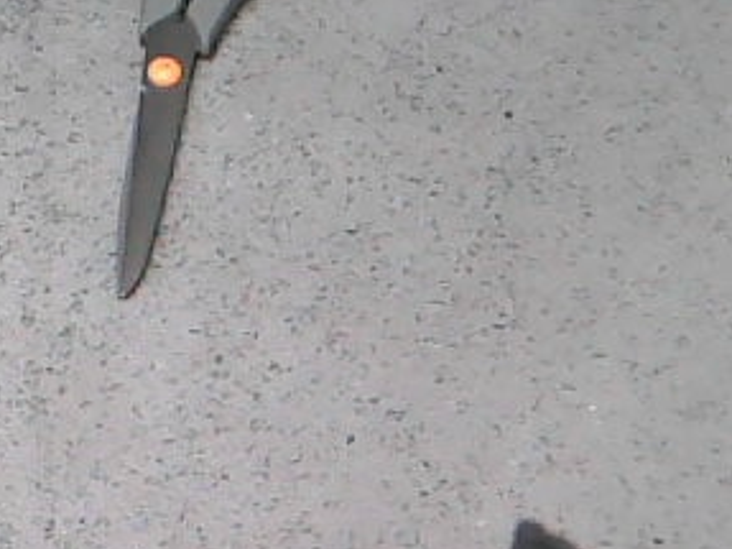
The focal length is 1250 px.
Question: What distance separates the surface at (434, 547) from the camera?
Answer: Looks like 0.314 m.

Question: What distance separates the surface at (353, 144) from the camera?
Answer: Looks like 0.386 m.

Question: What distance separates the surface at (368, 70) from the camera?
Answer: Looks like 0.406 m.

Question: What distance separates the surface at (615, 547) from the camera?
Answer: Looks like 0.325 m.

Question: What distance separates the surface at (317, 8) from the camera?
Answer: Looks like 0.418 m.

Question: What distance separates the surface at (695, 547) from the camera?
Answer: Looks like 0.330 m.

